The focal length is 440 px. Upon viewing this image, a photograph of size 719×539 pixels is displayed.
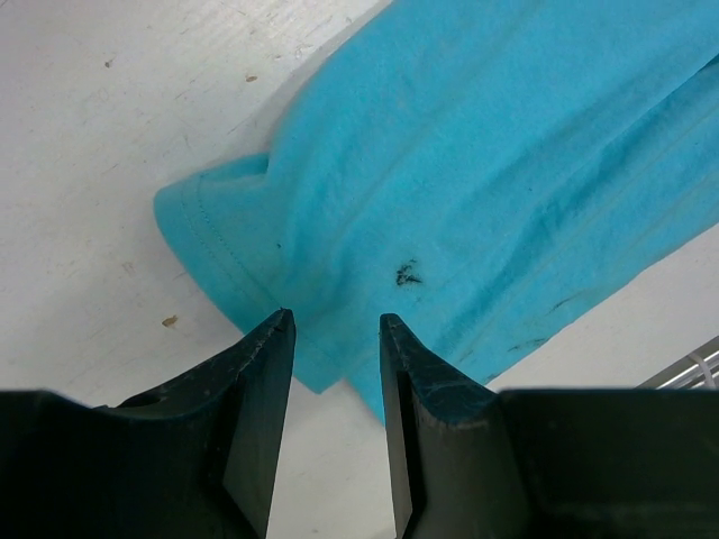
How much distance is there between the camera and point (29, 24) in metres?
0.140

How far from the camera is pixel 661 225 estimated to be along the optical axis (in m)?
0.199

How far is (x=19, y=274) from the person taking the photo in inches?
6.74

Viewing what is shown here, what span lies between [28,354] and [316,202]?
0.457 ft

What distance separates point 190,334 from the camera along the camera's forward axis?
0.644 feet

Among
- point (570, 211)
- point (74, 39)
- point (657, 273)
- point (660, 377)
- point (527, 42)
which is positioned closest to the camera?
point (74, 39)

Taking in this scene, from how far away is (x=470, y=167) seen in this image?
174 mm

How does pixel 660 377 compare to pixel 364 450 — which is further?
pixel 660 377

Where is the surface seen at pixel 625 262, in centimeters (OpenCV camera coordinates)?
(12.8, -0.5, 20.4)

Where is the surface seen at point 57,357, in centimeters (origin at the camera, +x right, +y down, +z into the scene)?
(-12.7, 3.6, 18.8)

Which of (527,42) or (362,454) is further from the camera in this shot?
(362,454)

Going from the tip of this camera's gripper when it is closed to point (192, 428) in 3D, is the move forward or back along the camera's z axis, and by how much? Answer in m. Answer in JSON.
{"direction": "back", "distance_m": 0.088}

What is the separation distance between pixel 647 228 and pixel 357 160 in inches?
5.34

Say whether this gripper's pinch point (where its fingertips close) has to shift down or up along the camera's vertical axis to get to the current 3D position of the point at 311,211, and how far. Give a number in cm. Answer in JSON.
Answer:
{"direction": "up", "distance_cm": 4.0}

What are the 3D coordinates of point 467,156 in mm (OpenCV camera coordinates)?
(46, -46, 173)

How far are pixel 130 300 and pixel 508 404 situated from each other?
0.182m

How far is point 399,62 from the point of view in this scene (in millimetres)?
158

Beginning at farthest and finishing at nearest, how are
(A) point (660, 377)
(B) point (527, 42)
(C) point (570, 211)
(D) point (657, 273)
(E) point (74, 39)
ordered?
(A) point (660, 377), (D) point (657, 273), (C) point (570, 211), (B) point (527, 42), (E) point (74, 39)

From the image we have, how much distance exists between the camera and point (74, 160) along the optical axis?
0.158m

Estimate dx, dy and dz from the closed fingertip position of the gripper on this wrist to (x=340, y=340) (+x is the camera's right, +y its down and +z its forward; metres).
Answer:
(0.001, 0.013, 0.044)

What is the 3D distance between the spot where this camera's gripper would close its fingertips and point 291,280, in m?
0.036

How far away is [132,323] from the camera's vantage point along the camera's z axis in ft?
0.620

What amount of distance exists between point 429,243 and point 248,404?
0.110m

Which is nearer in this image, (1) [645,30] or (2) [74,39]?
(2) [74,39]

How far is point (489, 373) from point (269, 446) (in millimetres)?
139

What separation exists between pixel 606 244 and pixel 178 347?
197mm

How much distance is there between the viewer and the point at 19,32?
0.460ft
